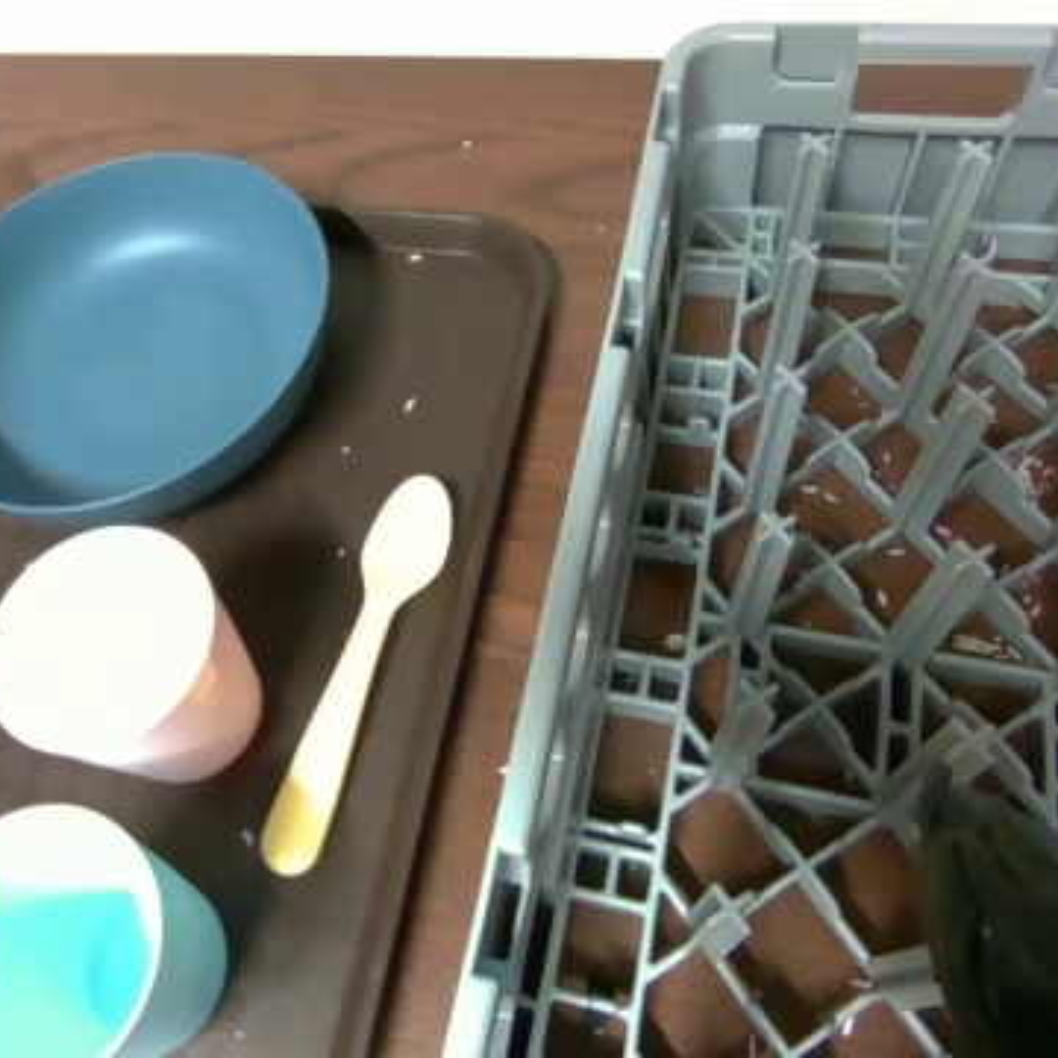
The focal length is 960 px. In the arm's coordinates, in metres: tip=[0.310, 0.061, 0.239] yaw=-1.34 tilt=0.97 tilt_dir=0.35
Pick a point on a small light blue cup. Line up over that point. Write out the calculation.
Small light blue cup: pixel (98, 980)
Going straight down, the gripper lands at: (562, 1018)
Error right in the image ≈ -0.158 m
Error up in the image ≈ 0.013 m
Image right, in the arm's axes = (cos(yaw), sin(yaw)) = (cos(-1.34), sin(-1.34)) = (0.229, -0.973)
Image up, in the arm's axes = (-sin(yaw), cos(yaw)) = (0.973, 0.229)
Move = error right × image right + error up × image up = -0.158 × (0.229, -0.973) + 0.013 × (0.973, 0.229) = (-0.024, 0.157) m
New position = tip + move = (0.310, 0.061) + (-0.024, 0.157) = (0.286, 0.218) m
Distance to move = √((-0.024)² + 0.157²) = 0.159 m
Already lined up (within 0.02 m)? 0.159 ≥ 0.02, so no
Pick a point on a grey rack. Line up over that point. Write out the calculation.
Grey rack: pixel (980, 409)
Going straight down, the gripper lands at: (562, 1018)
Error right in the image ≈ 0.146 m
Error up in the image ≈ 0.166 m
Image right, in the arm's axes = (cos(yaw), sin(yaw)) = (cos(-1.34), sin(-1.34)) = (0.229, -0.973)
Image up, in the arm's axes = (-sin(yaw), cos(yaw)) = (0.973, 0.229)
Move = error right × image right + error up × image up = 0.146 × (0.229, -0.973) + 0.166 × (0.973, 0.229) = (0.195, -0.104) m
New position = tip + move = (0.310, 0.061) + (0.195, -0.104) = (0.505, -0.043) m
Distance to move = √(0.195² + (-0.104)²) = 0.221 m
Already lined up (within 0.02 m)? 0.221 ≥ 0.02, so no
